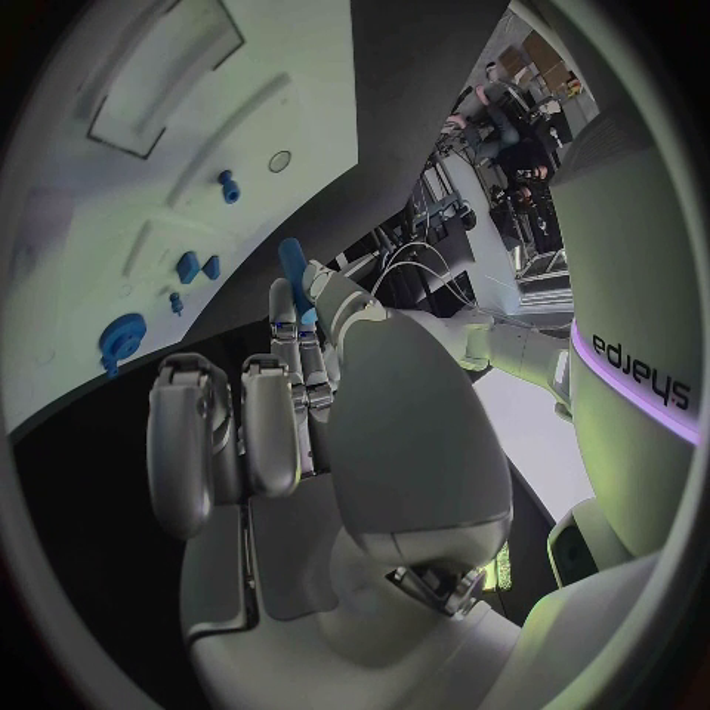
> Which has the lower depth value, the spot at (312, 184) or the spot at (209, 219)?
the spot at (209, 219)
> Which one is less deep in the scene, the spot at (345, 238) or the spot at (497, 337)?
the spot at (497, 337)
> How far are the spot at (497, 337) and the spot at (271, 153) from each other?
roughly 474 mm
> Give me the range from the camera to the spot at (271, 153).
roughly 123 mm
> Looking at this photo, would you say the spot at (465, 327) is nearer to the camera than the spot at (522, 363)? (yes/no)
no
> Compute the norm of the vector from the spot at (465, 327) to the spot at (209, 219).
roughly 469 mm
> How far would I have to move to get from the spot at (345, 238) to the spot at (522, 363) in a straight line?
roughly 509 mm
